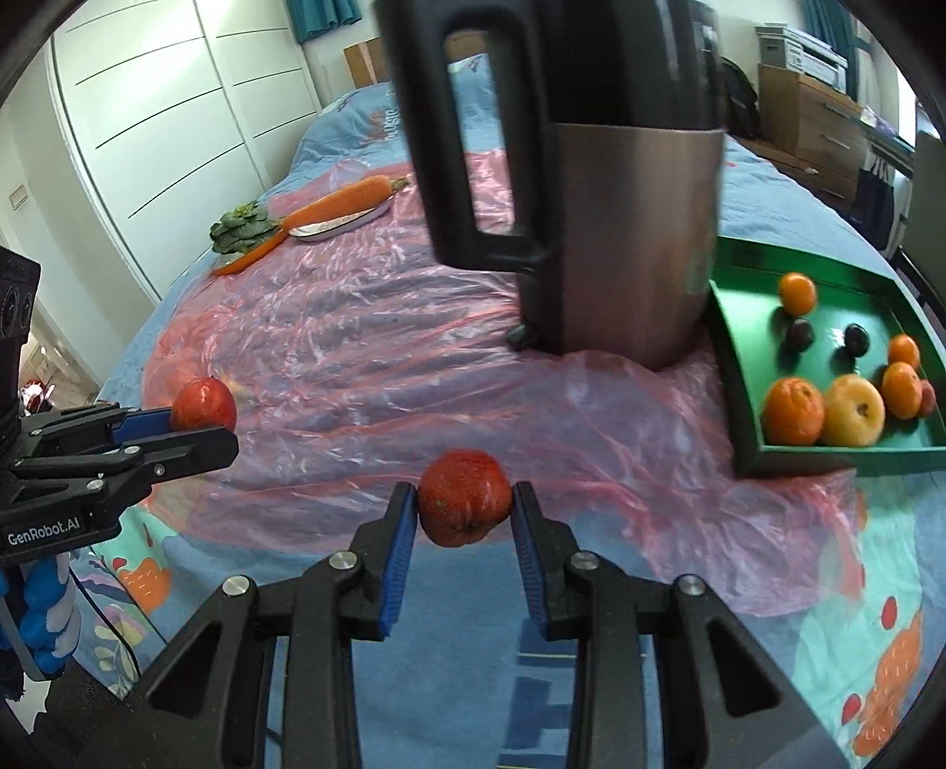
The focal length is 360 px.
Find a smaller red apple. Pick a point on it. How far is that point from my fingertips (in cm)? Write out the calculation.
Where the fingertips would meet: pixel (465, 497), depth ~ 12.9 cm
Smaller red apple: pixel (466, 504), depth ~ 10.7 cm
Ahead = object depth - fingertip depth = 10.7 - 12.9 = -2.2 cm
Right of the fingertips ~ 0.0 cm
Down from the fingertips ~ -0.4 cm
Total distance = sqrt(ahead**2 + right**2 + down**2) = sqrt((-2.2)**2 + 0.0**2 + (-0.4)**2) = 2.2 cm
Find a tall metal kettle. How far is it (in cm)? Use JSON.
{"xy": [639, 237], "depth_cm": 15.4}
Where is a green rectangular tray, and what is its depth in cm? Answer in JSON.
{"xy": [739, 379], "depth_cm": 16.6}
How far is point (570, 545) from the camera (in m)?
0.086
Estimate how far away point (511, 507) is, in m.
0.114
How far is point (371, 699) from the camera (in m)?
0.127
